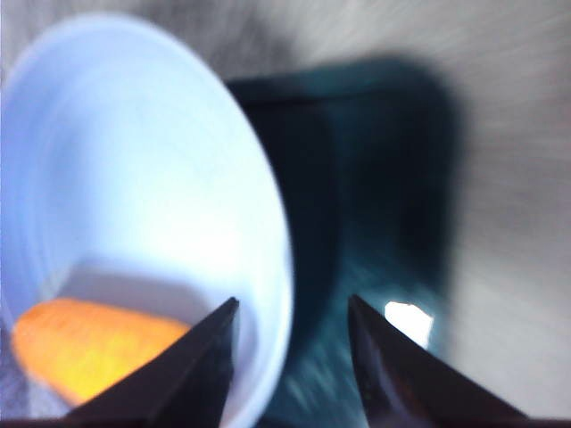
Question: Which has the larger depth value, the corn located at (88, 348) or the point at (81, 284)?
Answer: The point at (81, 284)

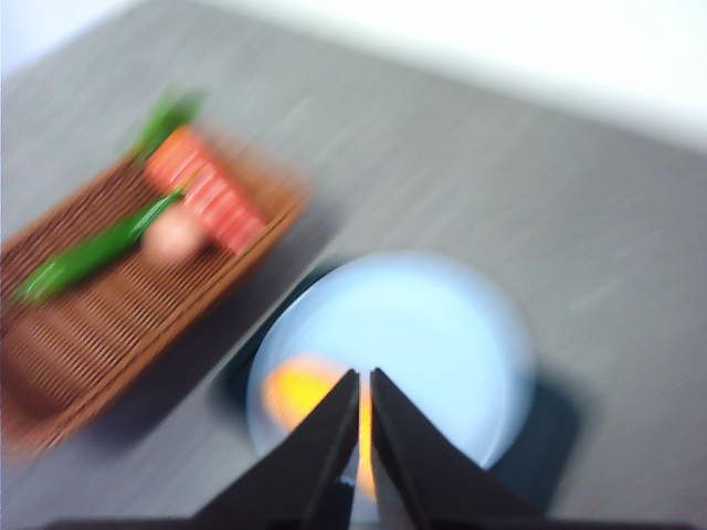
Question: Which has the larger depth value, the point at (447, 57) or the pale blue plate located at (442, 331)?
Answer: The point at (447, 57)

